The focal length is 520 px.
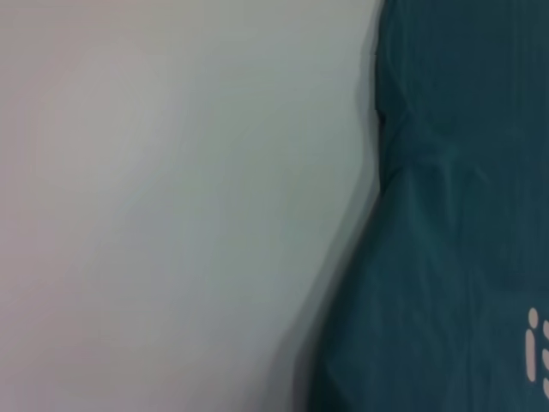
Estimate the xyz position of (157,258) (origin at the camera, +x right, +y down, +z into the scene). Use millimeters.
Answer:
(-37, 16, 173)

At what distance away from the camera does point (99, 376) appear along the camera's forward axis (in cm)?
15.1

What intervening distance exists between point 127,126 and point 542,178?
36.4 centimetres

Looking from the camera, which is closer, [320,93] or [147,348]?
[147,348]

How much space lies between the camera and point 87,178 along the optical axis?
0.164 meters

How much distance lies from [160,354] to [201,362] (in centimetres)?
1.6

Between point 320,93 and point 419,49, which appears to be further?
point 419,49

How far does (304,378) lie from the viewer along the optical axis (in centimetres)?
20.2

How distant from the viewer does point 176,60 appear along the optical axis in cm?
20.2

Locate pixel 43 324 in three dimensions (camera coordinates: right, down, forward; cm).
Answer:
(-6.2, 3.1, 14.4)

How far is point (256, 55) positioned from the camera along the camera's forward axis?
0.235 metres

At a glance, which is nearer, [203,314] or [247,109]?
[203,314]

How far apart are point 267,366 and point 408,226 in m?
0.108

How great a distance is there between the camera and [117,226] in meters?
0.167

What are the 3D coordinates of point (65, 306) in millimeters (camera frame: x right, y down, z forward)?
(-58, 28, 149)

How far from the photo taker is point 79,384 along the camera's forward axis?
0.480 ft

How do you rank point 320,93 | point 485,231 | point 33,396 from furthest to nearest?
point 485,231
point 320,93
point 33,396

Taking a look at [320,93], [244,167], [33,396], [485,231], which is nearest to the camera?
[33,396]

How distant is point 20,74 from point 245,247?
0.314ft

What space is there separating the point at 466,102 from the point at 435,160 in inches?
4.37

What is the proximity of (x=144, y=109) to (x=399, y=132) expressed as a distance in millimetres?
147

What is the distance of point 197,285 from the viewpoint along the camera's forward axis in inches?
7.14

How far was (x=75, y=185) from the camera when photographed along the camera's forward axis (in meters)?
0.161
